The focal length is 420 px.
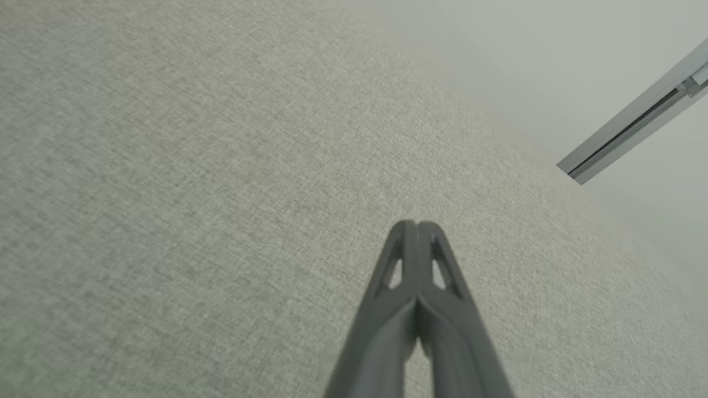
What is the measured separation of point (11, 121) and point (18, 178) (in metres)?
0.025

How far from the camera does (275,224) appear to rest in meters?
0.185

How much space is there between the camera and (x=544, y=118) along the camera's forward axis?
0.661m

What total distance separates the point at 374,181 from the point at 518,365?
0.119 meters

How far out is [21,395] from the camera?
0.121 meters

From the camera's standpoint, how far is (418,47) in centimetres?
67.5

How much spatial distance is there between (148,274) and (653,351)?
11.83 inches

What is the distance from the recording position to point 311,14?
0.323 m

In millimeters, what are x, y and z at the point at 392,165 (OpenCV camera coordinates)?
(23, -19, 246)

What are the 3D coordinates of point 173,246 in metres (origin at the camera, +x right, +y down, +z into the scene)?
(-0.063, 0.017, 0.161)

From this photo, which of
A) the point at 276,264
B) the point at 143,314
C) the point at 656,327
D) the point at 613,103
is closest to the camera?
the point at 143,314

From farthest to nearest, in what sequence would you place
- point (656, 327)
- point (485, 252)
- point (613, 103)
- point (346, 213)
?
1. point (613, 103)
2. point (656, 327)
3. point (485, 252)
4. point (346, 213)

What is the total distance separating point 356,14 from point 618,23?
420mm

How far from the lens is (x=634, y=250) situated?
1.110 feet

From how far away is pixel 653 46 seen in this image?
0.543 meters

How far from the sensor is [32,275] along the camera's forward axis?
0.138 meters

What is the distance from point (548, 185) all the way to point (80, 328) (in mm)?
319

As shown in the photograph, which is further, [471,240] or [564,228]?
[564,228]

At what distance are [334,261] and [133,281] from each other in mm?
73

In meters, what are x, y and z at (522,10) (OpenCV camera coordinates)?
(0.244, -0.276, 0.583)

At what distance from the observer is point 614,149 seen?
0.648 metres

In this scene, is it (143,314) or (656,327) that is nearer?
(143,314)
